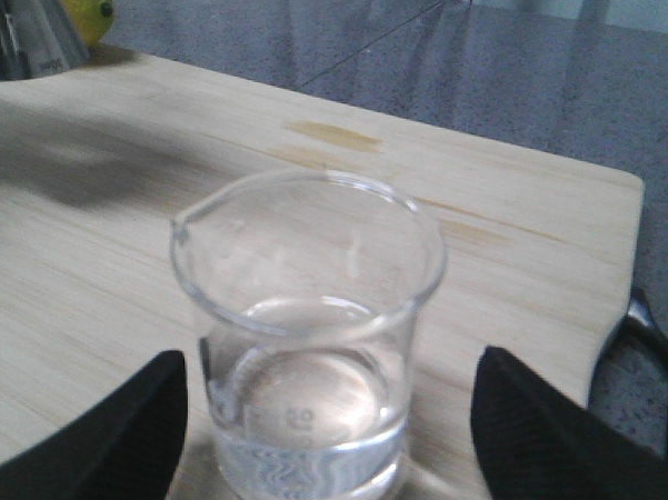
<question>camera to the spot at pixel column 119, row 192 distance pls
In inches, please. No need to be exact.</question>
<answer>9 inches</answer>
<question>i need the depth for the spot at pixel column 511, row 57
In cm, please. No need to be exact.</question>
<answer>43 centimetres</answer>
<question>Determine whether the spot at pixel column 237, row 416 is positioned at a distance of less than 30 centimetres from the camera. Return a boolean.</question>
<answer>true</answer>
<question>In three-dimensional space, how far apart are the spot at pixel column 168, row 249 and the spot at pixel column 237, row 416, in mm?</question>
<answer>85 millimetres</answer>
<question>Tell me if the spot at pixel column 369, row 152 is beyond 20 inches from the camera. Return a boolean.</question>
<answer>false</answer>
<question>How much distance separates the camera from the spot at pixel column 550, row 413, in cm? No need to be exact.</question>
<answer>9 centimetres</answer>
